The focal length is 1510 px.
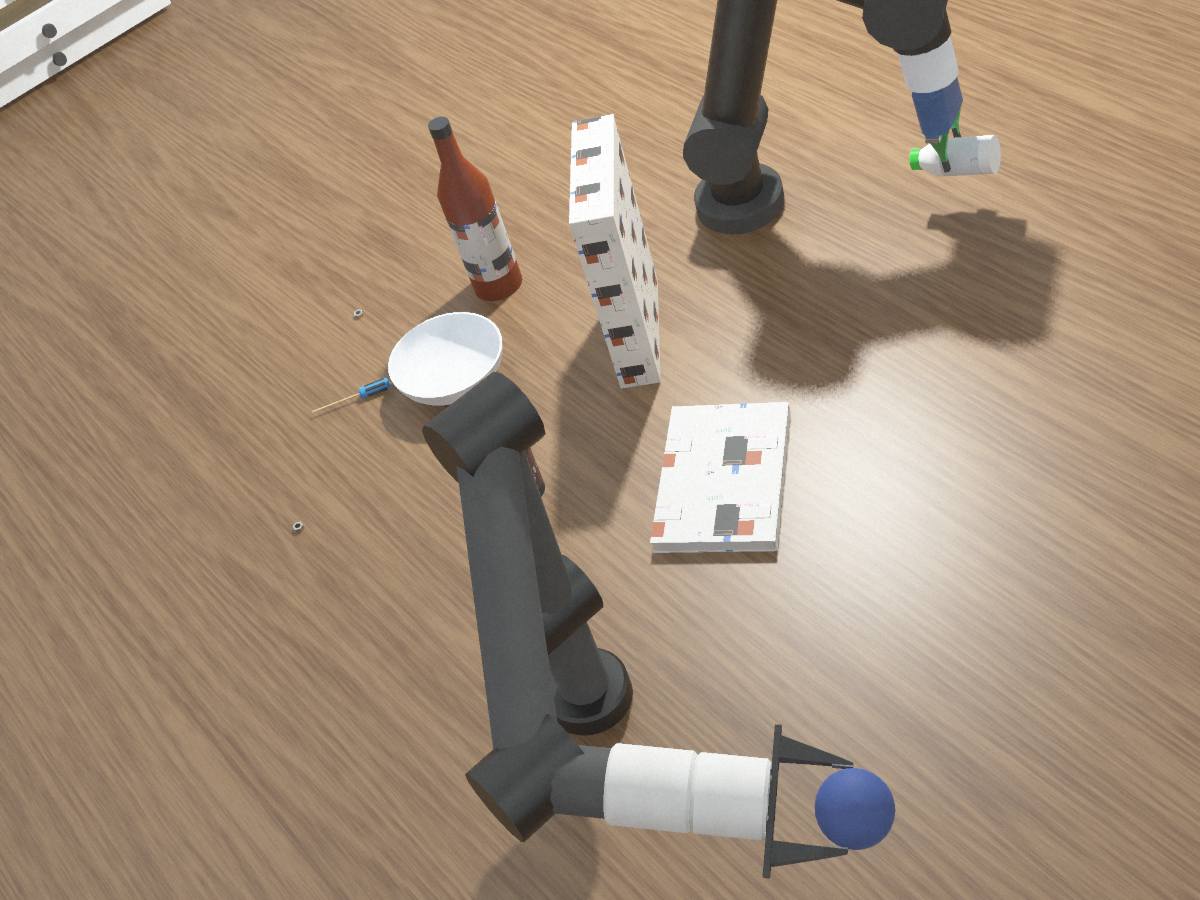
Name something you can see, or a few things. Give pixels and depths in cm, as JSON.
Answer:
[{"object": "box", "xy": [614, 250], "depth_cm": 189.0}, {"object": "bowl", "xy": [445, 357], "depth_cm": 219.1}]

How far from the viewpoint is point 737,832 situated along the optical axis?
1252 millimetres

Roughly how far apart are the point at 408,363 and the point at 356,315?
17.8cm

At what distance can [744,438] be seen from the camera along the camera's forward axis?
1937mm

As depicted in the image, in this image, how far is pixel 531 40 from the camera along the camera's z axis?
270.6 cm

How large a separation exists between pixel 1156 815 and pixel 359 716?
90.1 cm

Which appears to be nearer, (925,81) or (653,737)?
(653,737)

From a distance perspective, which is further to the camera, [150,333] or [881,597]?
[150,333]

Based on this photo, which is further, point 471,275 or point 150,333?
point 150,333

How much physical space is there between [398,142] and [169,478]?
0.761 meters

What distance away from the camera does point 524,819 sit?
126.5 centimetres

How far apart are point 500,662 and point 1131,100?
4.766 ft

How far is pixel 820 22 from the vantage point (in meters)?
2.540

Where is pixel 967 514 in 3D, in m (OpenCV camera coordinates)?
(0.440, 0.077, 1.805)

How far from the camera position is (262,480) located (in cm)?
211.8

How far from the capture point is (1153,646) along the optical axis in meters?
1.634

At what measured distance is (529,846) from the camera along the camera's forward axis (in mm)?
1646

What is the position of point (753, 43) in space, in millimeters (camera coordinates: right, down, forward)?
(204, -540, 2002)
